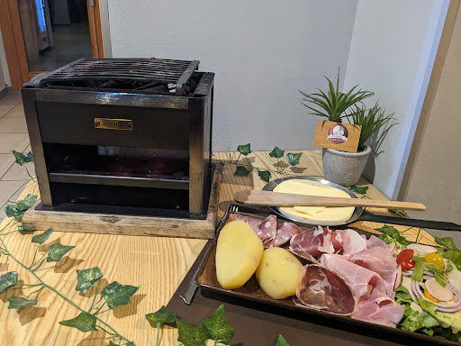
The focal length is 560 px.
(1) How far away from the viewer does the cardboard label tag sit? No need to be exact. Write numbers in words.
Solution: one hundred centimetres
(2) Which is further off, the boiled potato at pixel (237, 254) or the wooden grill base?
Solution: the wooden grill base
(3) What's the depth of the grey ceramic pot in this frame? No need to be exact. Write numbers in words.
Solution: one hundred centimetres
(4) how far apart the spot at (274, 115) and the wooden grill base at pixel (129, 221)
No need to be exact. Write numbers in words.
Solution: forty-six centimetres
